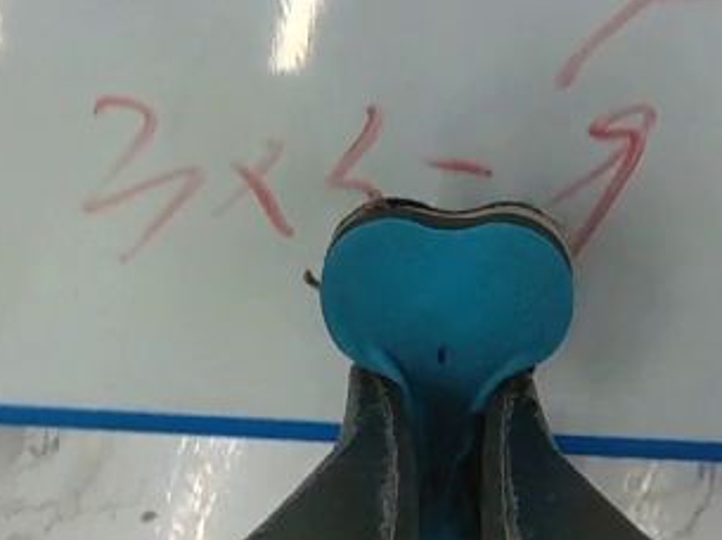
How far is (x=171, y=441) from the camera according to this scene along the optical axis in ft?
0.815

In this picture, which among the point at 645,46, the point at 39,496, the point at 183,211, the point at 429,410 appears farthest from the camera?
the point at 39,496

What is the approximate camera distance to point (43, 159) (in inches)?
8.16

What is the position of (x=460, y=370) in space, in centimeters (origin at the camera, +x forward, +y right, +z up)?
(12.9, 1.4, -1.4)

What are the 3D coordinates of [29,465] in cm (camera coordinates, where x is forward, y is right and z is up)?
(25.6, -8.7, -5.2)

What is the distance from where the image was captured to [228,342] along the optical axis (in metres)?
0.220

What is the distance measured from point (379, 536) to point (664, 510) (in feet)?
0.533

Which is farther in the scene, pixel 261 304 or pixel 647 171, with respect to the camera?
pixel 261 304

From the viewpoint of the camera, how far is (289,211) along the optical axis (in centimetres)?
20.2

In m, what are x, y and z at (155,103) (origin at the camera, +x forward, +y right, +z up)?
(0.194, -0.041, 0.034)

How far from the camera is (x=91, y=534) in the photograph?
0.825 ft

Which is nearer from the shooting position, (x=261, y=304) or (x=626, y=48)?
(x=626, y=48)

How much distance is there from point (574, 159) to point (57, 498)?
16.2 centimetres

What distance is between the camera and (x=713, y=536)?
8.71 inches

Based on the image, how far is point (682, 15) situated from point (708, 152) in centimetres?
3.0

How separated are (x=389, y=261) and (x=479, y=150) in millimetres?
69

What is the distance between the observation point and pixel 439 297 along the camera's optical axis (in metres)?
0.128

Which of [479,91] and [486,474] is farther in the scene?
[479,91]

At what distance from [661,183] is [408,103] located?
57 mm

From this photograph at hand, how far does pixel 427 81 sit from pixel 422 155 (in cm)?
1.5

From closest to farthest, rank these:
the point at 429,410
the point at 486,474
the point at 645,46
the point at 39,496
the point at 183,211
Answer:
the point at 486,474
the point at 429,410
the point at 645,46
the point at 183,211
the point at 39,496

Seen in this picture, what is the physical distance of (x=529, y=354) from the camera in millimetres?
128

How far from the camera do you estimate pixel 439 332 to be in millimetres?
129
